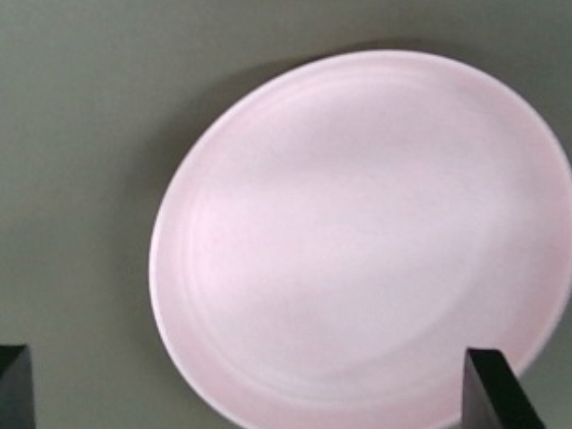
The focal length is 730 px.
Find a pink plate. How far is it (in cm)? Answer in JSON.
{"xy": [372, 220], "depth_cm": 35.3}
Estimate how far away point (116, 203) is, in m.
0.337
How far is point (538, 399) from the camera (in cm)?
39.4
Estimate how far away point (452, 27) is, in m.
0.340
